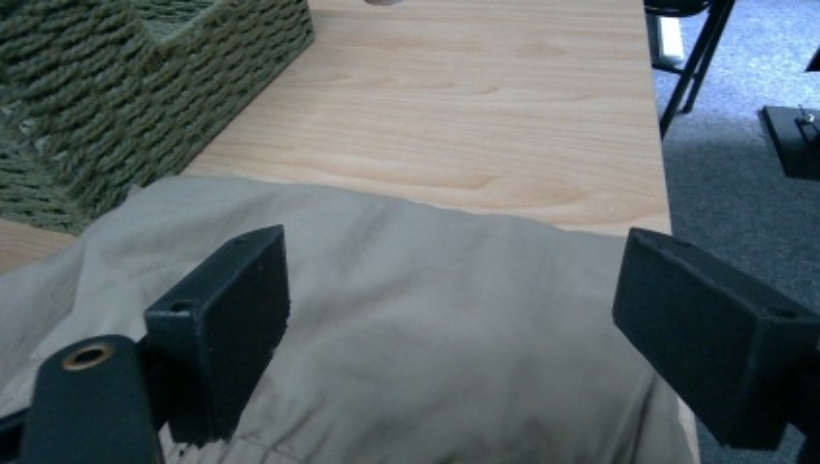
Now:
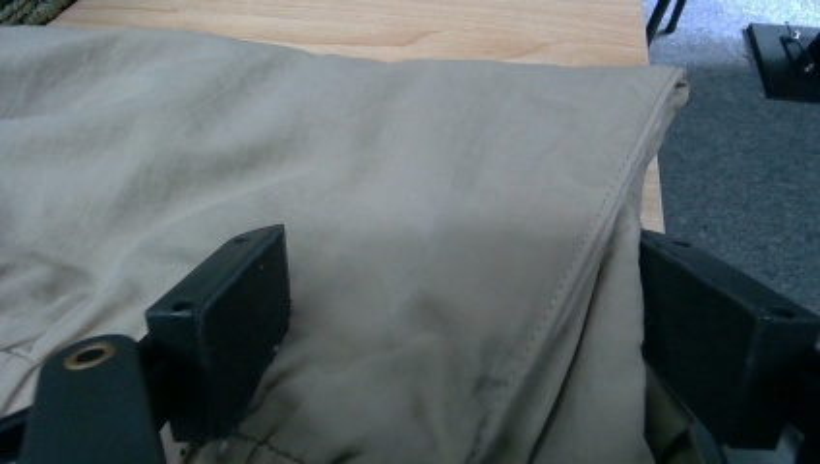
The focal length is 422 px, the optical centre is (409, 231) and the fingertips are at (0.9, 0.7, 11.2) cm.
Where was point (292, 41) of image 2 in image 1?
[387, 180]
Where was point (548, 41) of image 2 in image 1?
[588, 189]
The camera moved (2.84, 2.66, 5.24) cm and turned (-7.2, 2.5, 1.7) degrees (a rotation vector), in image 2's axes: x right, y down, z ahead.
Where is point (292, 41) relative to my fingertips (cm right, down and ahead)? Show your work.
Same point in image 1: (387, 180)
Lens distortion: small
With the camera's turn undone = (387, 180) rotated by (7.2, -2.5, -1.7) degrees = (365, 126)
Parallax in y = 126 − 41 = 85 px
Pixels from centre = 126 − 231 = -105 px
Depth = (focal length × move down − pixels from centre × move ahead) ÷ parallax = (422 × 2.66 − (-105) × 5.24) ÷ 85 = (1122.52 − (-550.2)) ÷ 85 = 1672.72 ÷ 85 = 19.7 cm
Right of the camera = (x − centre x) × depth ÷ focal length = (292 − 409) × 19.7 ÷ 422 = -5.5 cm
Down from the camera = (y − centre y) × depth ÷ focal length = (41 − 231) × 19.7 ÷ 422 = -8.9 cm
Offset = (right, down, depth) − fingertips = (-5.5, -8.9, 19.7) − (0.9, 0.7, 11.2) = (-6.4, -9.6, 8.5) cm
Between the fingers? no
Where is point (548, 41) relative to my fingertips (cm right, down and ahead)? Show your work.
Same point in image 1: (588, 189)
Lens distortion: small
With the camera's turn undone = (588, 189) rotated by (7.2, -2.5, -1.7) degrees = (568, 131)
Parallax in y = 131 − 41 = 90 px
Pixels from centre = 131 − 231 = -100 px
Depth = (focal length × move down − pixels from centre × move ahead) ÷ parallax = (422 × 2.66 − (-100) × 5.24) ÷ 90 = (1122.52 − (-524)) ÷ 90 = 1646.52 ÷ 90 = 18.3 cm
Right of the camera = (x − centre x) × depth ÷ focal length = (548 − 409) × 18.3 ÷ 422 = 6.0 cm
Down from the camera = (y − centre y) × depth ÷ focal length = (41 − 231) × 18.3 ÷ 422 = -8.2 cm
Offset = (right, down, depth) − fingertips = (6.0, -8.2, 18.3) − (0.9, 0.7, 11.2) = (5.1, -8.9, 7.1) cm
Between the fingers? no
